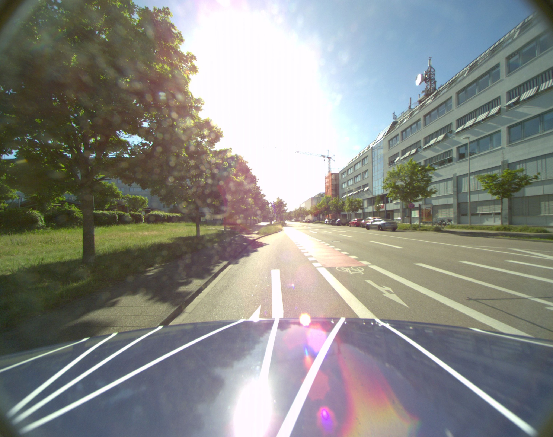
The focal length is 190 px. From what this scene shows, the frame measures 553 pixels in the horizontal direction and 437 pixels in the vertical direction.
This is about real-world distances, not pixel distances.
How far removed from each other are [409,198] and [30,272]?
2885 centimetres

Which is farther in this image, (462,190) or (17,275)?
(462,190)

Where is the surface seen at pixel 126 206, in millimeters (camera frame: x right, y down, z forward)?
(-25723, -2423, 33092)

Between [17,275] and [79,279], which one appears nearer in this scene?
[79,279]

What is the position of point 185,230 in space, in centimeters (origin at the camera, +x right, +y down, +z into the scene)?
(-1182, 123, 2484)

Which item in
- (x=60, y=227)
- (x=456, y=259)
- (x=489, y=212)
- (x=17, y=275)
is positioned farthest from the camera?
(x=489, y=212)

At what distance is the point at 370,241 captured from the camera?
12.9 meters

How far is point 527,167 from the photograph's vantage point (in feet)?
59.8

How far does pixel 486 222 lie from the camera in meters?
22.1

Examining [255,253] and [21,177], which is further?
[255,253]

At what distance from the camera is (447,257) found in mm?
7601

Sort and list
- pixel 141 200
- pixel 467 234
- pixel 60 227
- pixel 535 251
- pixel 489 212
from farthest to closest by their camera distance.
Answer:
pixel 141 200, pixel 489 212, pixel 60 227, pixel 467 234, pixel 535 251

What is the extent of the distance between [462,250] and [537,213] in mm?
17791

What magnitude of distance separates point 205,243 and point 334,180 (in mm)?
71102

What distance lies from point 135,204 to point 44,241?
23058 mm

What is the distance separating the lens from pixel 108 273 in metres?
5.61

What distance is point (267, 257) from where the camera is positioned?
29.0ft

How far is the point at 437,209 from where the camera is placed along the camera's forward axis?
93.7 ft

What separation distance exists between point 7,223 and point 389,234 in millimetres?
32844

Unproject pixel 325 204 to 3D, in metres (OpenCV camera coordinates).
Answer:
(14.00, -4.61, 56.19)

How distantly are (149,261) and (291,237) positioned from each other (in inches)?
466

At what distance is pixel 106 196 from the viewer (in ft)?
21.5

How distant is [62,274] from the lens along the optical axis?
5704 mm
